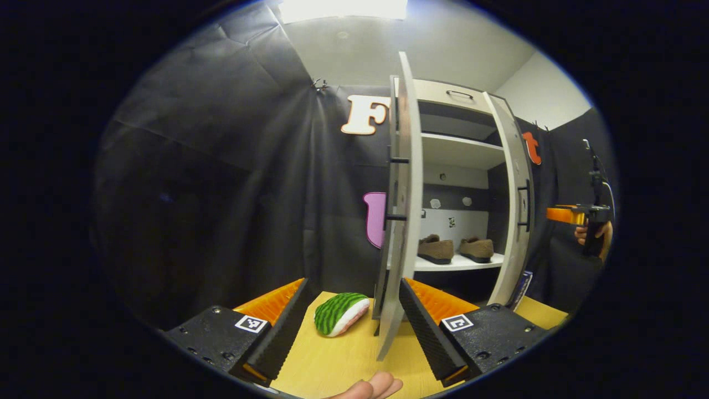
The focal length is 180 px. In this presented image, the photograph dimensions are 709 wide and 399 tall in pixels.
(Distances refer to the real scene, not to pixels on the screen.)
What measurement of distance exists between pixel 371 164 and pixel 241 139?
2.000 ft

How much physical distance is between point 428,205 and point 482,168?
349mm

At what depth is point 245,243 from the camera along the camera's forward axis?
478 millimetres

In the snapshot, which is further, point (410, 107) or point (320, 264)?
point (320, 264)

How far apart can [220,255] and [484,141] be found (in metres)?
1.18

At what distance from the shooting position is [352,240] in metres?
0.86

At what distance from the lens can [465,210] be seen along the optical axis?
0.68 m

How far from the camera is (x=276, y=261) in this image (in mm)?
621

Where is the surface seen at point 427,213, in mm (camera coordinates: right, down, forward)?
(314, 51, 712)

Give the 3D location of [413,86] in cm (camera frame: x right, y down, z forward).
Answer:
(10.7, -23.8, 24.0)

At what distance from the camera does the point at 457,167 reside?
27.40 inches

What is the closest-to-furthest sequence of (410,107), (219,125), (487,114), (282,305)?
1. (282,305)
2. (410,107)
3. (219,125)
4. (487,114)

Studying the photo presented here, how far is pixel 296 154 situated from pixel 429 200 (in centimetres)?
63.3

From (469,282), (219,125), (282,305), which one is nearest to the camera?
(282,305)

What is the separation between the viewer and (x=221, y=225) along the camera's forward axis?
389 mm

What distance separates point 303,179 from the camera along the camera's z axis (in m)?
0.80

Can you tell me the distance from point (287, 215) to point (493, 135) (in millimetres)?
1014

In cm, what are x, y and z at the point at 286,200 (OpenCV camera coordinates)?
(-28.2, -0.8, 69.7)

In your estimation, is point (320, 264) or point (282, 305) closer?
point (282, 305)

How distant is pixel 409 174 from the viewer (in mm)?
247

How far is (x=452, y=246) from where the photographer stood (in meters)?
0.46

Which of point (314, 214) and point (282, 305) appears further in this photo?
point (314, 214)

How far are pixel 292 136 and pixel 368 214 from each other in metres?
0.56
